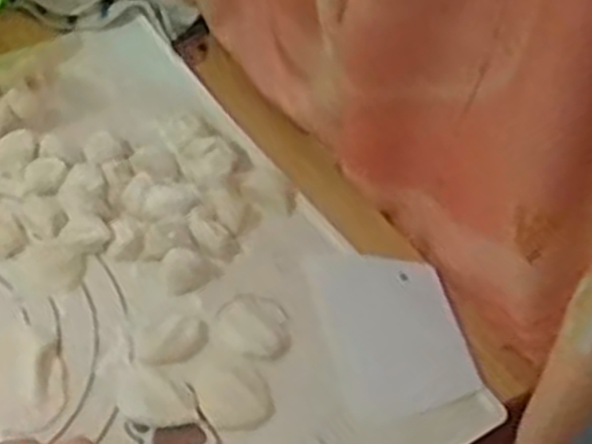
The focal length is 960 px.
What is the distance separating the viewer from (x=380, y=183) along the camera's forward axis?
24.93 inches

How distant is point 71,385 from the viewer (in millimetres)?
514

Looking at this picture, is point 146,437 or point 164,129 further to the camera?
point 164,129

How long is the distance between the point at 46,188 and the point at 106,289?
81 millimetres

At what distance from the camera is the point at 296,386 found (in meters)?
0.54

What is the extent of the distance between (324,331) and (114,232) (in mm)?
138

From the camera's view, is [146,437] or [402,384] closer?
[146,437]

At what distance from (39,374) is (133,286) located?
8.5cm

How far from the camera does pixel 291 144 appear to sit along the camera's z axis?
69.9cm

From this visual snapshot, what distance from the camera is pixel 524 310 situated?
56.2cm

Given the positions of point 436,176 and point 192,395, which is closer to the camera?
point 192,395

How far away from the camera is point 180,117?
667 millimetres

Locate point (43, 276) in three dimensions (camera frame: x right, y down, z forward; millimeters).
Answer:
(-150, 33, 557)

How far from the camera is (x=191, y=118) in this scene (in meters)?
0.66

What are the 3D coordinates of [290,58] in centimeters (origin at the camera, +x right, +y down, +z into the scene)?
(-0.5, -11.1, 66.2)

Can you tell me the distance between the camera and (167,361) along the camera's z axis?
0.53m

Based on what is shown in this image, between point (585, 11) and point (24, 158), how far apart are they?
0.34 m

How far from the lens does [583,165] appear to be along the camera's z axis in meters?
0.53

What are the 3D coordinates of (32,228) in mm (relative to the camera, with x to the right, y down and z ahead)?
(-161, 4, 573)

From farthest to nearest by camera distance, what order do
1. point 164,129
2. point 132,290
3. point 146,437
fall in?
point 164,129 → point 132,290 → point 146,437

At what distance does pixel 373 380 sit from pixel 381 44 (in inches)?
7.47

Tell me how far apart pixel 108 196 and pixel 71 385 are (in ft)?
0.43

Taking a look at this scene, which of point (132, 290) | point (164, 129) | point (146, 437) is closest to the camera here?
point (146, 437)
